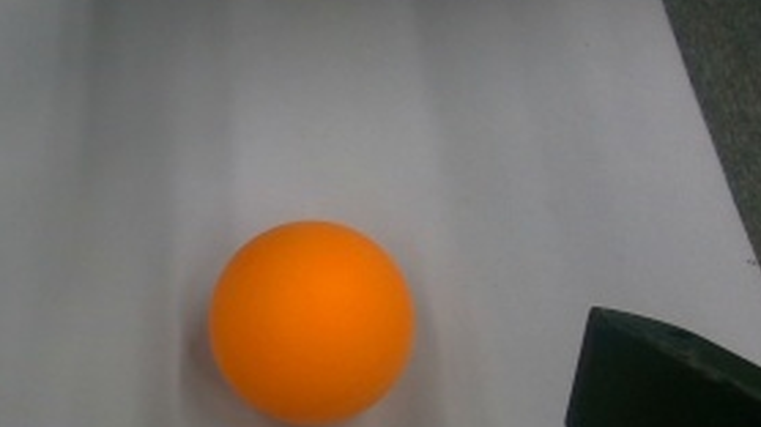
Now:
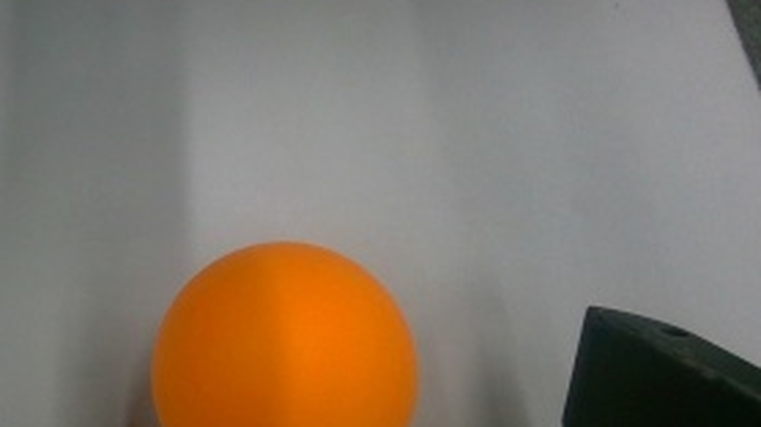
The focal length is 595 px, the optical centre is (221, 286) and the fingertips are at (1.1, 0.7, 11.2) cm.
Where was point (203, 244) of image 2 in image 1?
[245, 225]
